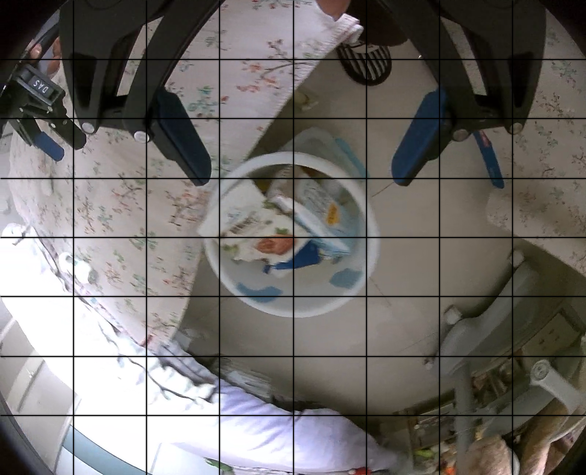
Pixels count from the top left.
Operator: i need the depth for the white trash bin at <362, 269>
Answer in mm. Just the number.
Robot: 229
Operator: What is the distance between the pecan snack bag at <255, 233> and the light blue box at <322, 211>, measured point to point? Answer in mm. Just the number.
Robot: 74
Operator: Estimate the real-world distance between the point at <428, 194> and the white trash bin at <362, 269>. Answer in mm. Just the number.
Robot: 380
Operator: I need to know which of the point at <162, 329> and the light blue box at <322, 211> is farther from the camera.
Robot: point at <162, 329>
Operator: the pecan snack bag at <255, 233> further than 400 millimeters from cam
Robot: No
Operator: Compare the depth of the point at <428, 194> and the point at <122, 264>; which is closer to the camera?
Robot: point at <122, 264>
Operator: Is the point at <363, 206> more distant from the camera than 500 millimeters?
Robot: No
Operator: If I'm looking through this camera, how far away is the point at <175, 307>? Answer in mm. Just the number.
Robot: 282
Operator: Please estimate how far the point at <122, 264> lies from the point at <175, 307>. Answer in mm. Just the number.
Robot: 105
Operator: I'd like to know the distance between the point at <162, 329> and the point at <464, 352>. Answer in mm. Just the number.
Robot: 891
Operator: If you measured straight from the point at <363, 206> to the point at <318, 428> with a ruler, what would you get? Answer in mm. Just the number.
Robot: 889
